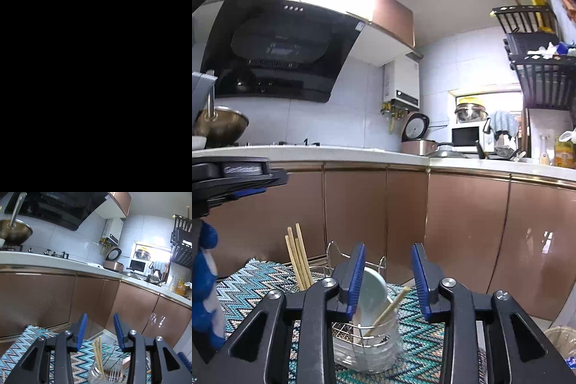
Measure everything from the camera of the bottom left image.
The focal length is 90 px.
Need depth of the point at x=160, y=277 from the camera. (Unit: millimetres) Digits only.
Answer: 1051
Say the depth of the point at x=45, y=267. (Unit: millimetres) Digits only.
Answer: 343
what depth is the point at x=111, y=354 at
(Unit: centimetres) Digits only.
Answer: 31.5
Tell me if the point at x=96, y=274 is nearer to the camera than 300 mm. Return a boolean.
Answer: false
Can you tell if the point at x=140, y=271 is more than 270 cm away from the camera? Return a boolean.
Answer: false
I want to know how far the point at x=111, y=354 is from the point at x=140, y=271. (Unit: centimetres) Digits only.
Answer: 129.3
